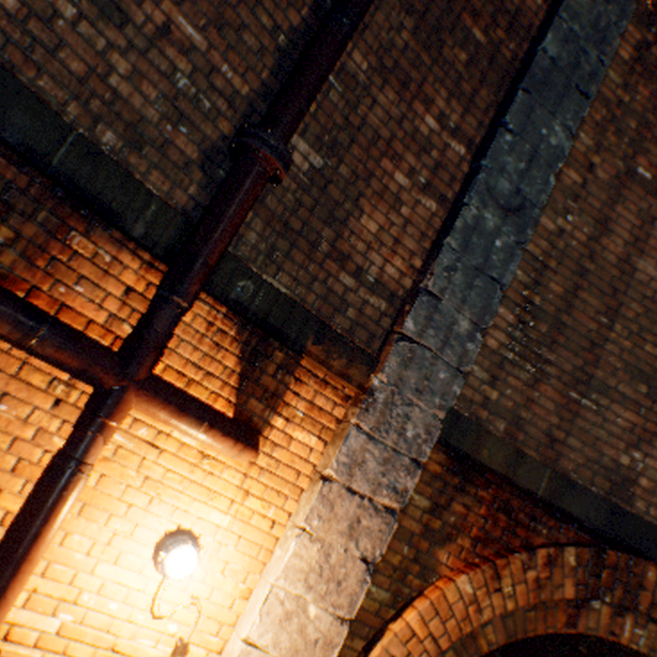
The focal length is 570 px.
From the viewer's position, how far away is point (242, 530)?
12.4ft

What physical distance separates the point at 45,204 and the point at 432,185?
2.82 m

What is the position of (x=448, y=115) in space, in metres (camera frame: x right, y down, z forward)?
(0.94, -1.69, 4.62)

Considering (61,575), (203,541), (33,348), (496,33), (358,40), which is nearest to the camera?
(33,348)

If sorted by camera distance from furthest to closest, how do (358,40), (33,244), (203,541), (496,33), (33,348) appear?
(496,33)
(358,40)
(203,541)
(33,244)
(33,348)

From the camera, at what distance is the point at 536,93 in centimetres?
478

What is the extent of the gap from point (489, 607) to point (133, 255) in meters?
3.57

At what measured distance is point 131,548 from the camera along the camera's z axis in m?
3.40

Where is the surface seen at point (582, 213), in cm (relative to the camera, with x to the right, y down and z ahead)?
(222, -100, 514)

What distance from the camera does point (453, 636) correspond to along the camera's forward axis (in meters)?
4.18

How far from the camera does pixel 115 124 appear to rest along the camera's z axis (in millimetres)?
3133

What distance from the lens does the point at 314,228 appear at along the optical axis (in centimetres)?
401

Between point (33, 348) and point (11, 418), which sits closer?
point (33, 348)

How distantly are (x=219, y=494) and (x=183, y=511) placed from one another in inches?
9.8

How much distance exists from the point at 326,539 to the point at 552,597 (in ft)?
6.34

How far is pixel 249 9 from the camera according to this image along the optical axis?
11.8ft

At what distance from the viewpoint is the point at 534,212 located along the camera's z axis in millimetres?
4714

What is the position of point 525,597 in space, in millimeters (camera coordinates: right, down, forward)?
(1488, 2044, 4368)

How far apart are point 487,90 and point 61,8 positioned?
3304 millimetres

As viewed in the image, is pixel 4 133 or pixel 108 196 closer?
pixel 4 133

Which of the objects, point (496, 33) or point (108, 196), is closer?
point (108, 196)

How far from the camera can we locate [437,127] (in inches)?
180

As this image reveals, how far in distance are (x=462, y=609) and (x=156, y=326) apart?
3069 millimetres
